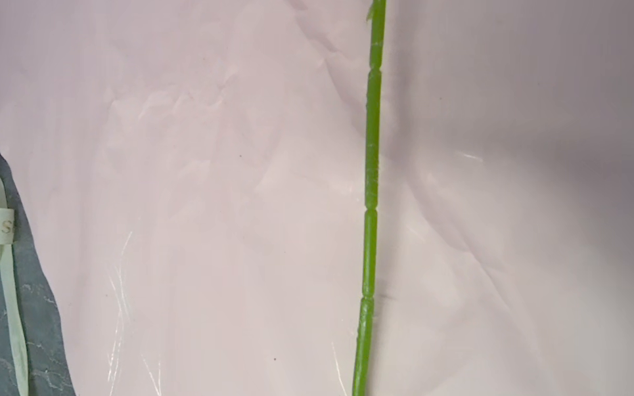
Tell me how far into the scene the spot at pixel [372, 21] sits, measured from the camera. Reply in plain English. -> Close to 0.181 metres.
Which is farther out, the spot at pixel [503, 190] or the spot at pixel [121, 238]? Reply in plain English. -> The spot at pixel [121, 238] is the more distant one.
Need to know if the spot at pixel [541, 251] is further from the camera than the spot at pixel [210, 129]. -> no
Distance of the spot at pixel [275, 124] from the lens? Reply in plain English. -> 0.211 metres or so.
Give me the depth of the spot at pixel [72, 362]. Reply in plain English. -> Around 0.298 metres.
